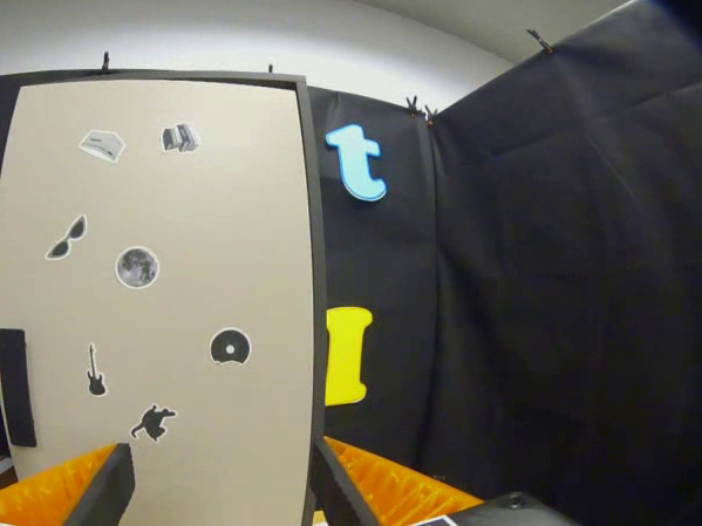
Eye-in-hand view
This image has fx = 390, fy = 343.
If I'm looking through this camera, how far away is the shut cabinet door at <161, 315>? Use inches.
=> Approximately 13.8 inches.
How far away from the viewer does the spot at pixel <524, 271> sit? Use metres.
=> Estimated at 0.969 metres.
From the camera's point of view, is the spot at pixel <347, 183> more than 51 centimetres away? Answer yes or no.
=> yes
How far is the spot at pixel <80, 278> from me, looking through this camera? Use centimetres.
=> Close to 31.4 centimetres.
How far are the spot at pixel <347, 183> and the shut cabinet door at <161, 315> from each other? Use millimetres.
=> Best guess: 836 millimetres.
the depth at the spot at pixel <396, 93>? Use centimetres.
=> Around 135.0 centimetres.
